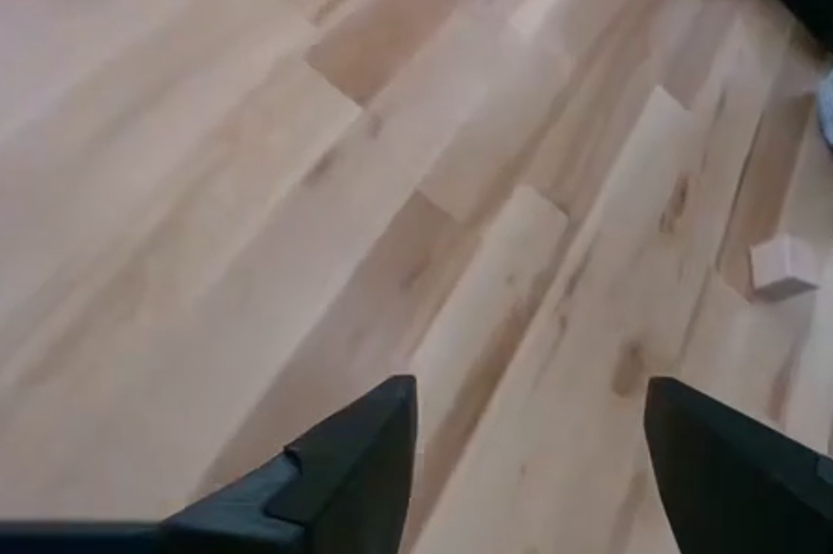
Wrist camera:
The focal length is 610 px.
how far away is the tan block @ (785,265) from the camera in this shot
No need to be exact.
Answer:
Approx. 38 centimeters.
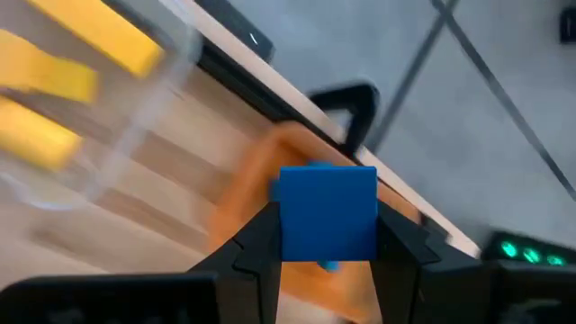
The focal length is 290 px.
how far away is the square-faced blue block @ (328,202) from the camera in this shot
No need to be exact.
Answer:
Approx. 9 centimeters.
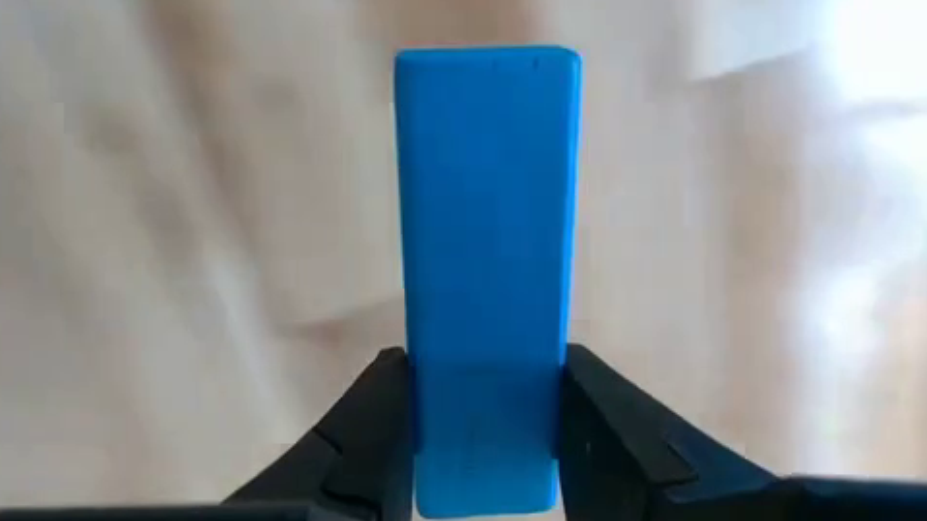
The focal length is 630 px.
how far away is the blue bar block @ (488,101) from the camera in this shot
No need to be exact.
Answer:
Approx. 8 centimeters.
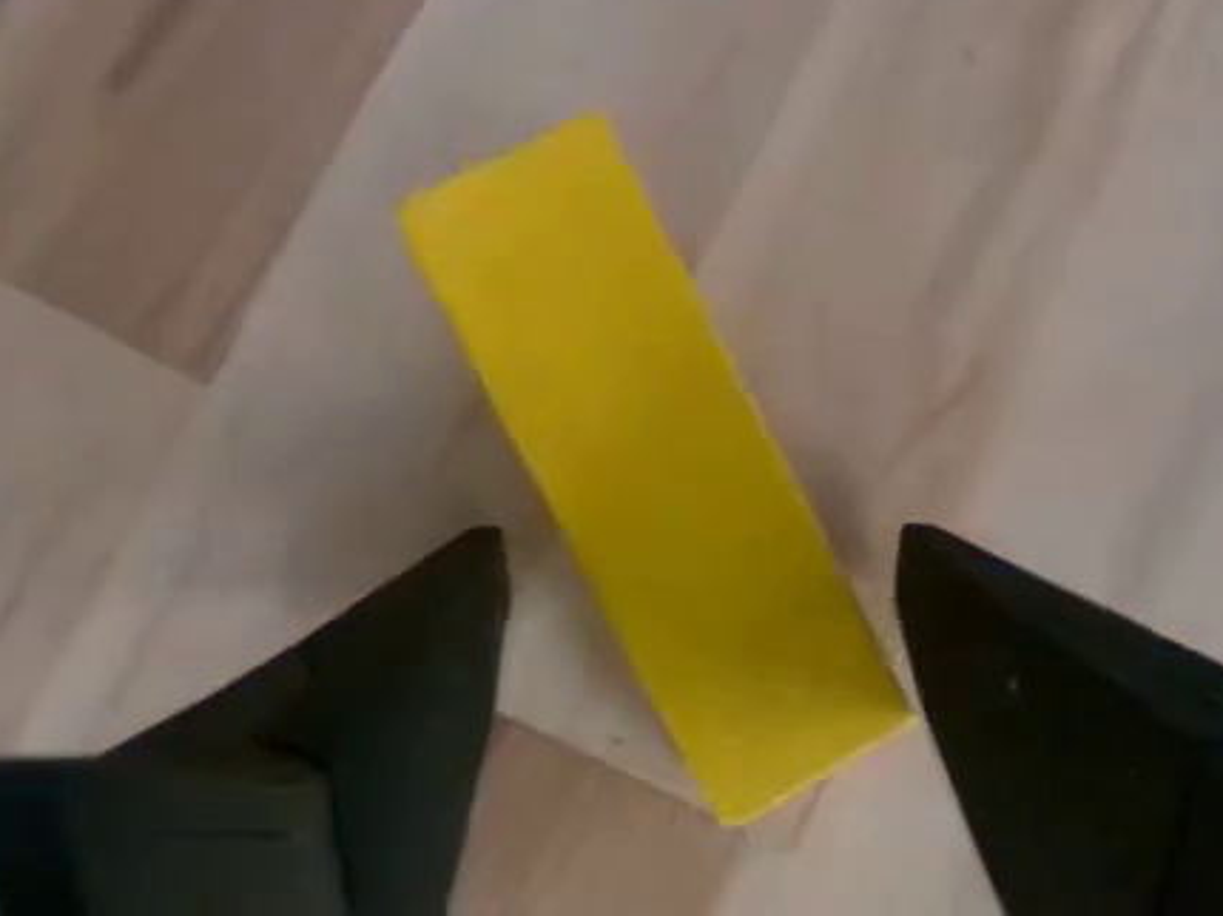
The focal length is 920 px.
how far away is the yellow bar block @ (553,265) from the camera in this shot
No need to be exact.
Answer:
Approx. 9 centimeters.
